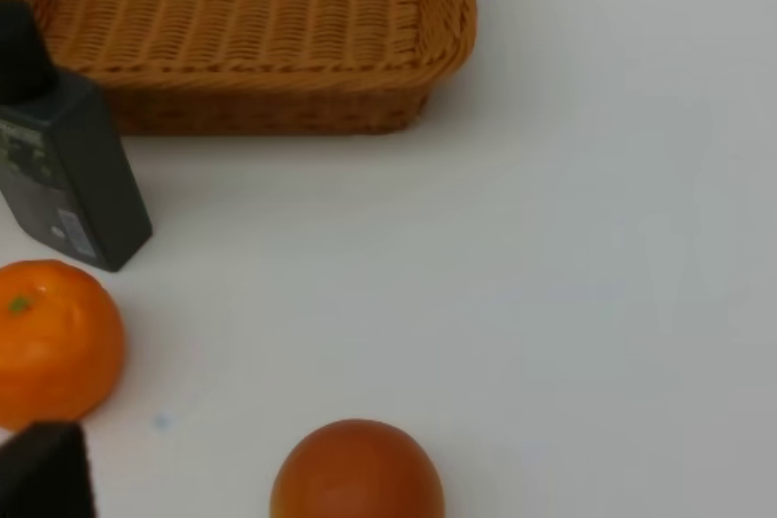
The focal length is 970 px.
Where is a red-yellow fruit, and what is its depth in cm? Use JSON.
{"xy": [356, 505], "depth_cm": 34.7}
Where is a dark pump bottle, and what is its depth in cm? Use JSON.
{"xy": [44, 142], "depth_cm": 42.2}
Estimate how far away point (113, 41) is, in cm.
61.1
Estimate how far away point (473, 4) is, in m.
0.527
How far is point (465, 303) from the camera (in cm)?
46.8
